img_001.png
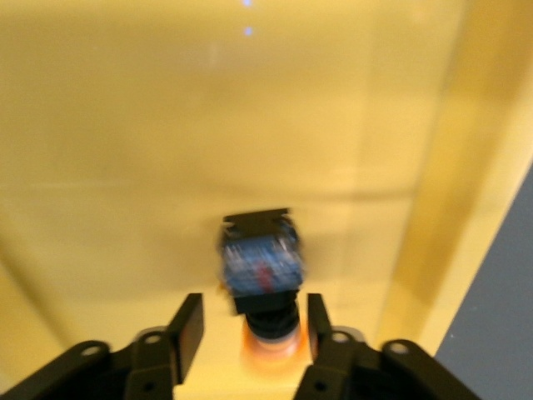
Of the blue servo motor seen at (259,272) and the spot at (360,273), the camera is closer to the blue servo motor seen at (259,272).
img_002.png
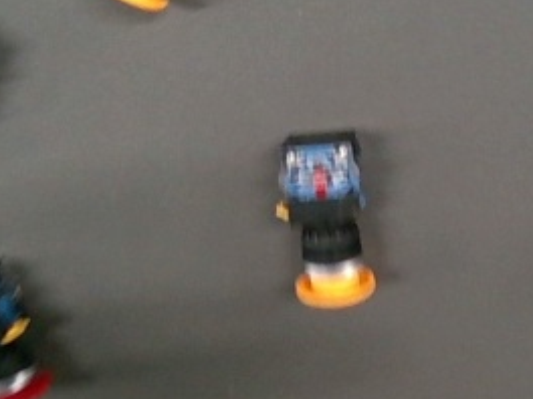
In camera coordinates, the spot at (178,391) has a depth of 17 in.
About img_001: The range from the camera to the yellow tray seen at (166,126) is 5 in.
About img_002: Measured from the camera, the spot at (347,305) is 16 in away.
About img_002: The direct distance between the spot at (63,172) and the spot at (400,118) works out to 7 in.
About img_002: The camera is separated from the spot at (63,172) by 16 in.
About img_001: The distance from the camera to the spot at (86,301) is 8 in.
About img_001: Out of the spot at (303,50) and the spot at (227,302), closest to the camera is the spot at (303,50).
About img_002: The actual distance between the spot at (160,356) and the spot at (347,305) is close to 4 in.
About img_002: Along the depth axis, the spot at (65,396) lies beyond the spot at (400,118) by 3 in.
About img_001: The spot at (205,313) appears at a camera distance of 8 in.
